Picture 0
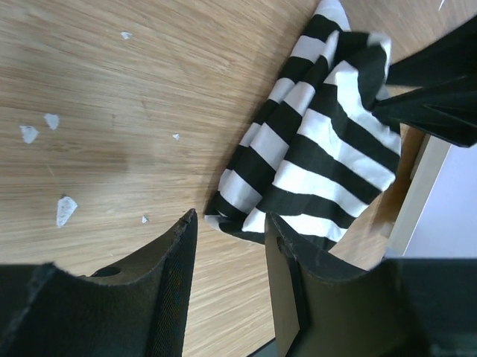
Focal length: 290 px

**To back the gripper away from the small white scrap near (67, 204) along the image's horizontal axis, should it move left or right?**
right

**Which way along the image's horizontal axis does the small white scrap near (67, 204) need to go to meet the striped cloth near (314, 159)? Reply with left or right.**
right

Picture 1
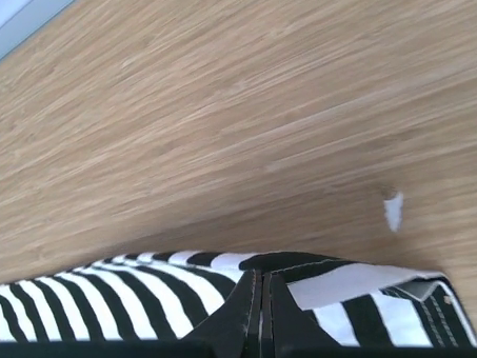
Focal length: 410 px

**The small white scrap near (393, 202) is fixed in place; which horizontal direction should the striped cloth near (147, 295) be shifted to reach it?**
right

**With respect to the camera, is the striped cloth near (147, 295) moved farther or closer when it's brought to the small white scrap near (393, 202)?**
closer

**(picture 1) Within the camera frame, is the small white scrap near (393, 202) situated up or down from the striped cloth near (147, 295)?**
up

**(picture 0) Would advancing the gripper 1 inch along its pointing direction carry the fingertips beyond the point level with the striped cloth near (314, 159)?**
no

